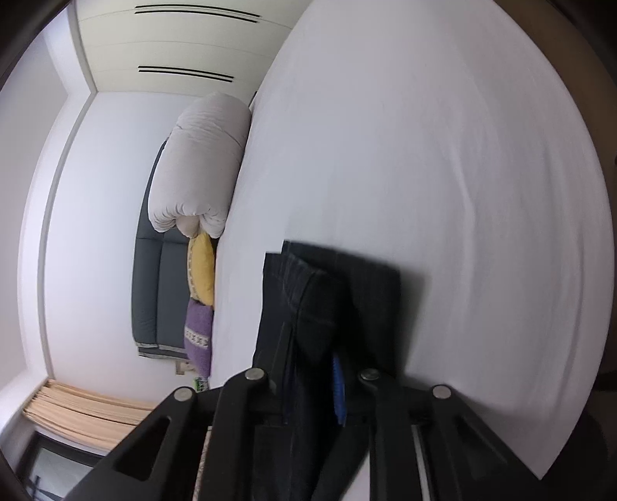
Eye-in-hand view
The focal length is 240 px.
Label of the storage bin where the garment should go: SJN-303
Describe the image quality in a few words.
Slightly soft and grainy, with dim indoor light.
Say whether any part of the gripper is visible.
Yes, part of the gripper is visible.
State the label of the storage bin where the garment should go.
The garment should go in the storage bin labelled SJN-303.
Report the depth value at the purple cushion located at [198, 336]. Report lengths in mm. Digits only.
1195
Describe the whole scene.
The view, turned on its side, shows a bed with a white sheet, a grey headboard and a pale pillow alongside yellow and purple cushions. A dark folded garment that looks like jeans lies on the sheet near the black gripper. Pale walls and a cream unit with dark lines are in the background.
